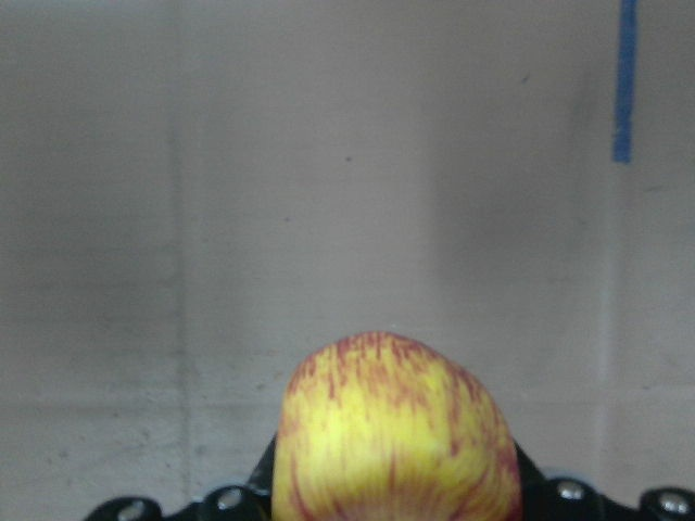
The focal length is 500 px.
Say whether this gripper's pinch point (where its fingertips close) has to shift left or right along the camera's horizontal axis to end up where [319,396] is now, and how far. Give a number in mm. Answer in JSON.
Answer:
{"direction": "left", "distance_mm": 19}

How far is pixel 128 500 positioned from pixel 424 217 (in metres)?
0.213

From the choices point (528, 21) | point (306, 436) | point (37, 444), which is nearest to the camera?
point (306, 436)

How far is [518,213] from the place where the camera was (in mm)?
283

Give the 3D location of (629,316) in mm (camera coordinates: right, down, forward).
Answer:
(161, 31, 288)

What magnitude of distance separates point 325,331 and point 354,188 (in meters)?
0.084

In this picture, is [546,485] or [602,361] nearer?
[546,485]

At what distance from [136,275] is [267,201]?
8.7 centimetres

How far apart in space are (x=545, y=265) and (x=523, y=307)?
27 mm

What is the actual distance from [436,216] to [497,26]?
0.108m

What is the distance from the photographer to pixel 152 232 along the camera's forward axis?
11.26 inches

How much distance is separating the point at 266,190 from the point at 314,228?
0.112ft

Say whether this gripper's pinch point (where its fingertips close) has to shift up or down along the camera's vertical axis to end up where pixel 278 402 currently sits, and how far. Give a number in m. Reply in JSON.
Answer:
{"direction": "down", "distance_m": 0.024}

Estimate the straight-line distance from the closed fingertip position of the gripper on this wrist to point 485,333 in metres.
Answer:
0.147

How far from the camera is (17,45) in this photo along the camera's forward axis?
27.7 centimetres

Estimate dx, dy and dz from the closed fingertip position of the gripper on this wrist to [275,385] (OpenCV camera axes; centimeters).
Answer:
(-5.5, 1.5, 13.3)

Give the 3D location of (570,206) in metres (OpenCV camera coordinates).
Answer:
(0.124, -0.031, 0.283)

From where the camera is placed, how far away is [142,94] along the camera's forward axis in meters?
0.279

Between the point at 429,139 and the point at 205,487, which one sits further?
the point at 205,487

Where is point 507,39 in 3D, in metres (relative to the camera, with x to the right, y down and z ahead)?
(0.087, -0.121, 0.274)

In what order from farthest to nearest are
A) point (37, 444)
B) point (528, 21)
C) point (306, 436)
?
point (37, 444) → point (528, 21) → point (306, 436)

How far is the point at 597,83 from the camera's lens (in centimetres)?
27.6

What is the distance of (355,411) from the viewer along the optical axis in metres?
0.105

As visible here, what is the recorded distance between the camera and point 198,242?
0.940ft

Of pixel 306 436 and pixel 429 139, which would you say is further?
pixel 429 139

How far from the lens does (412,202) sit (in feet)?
0.929

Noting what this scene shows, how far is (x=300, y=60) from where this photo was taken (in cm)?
27.6
